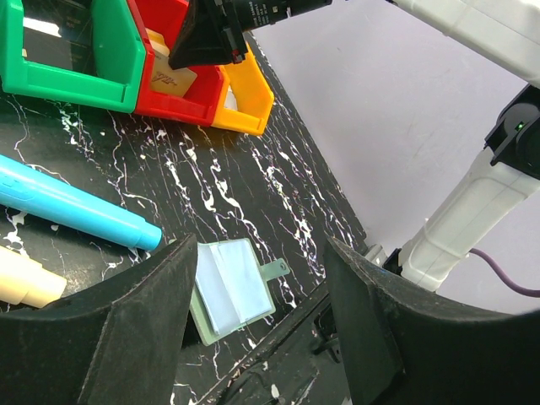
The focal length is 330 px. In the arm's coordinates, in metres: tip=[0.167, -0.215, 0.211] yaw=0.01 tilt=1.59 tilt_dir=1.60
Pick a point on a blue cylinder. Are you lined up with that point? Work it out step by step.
Blue cylinder: at (30, 191)
Going straight down, the gripper lands at: (76, 345)
Offset right in the image ≈ -0.081 m
Offset up in the image ≈ 0.086 m
Image right, in the arm's axes = (cos(yaw), sin(yaw)) = (cos(0.01), sin(0.01)) = (1.000, 0.010)
Image up, in the arm's axes = (-sin(yaw), cos(yaw)) = (-0.010, 1.000)
Move = offset right × image right + offset up × image up = -0.081 × (1.000, 0.010) + 0.086 × (-0.010, 1.000) = (-0.082, 0.085) m
Target = tip + move = (0.167, -0.215) + (-0.082, 0.085) = (0.085, -0.130) m
Length of the move = √((-0.082)² + 0.085²) = 0.118 m
Lined up (within 0.02 m)? 0.118 ≥ 0.02, so no
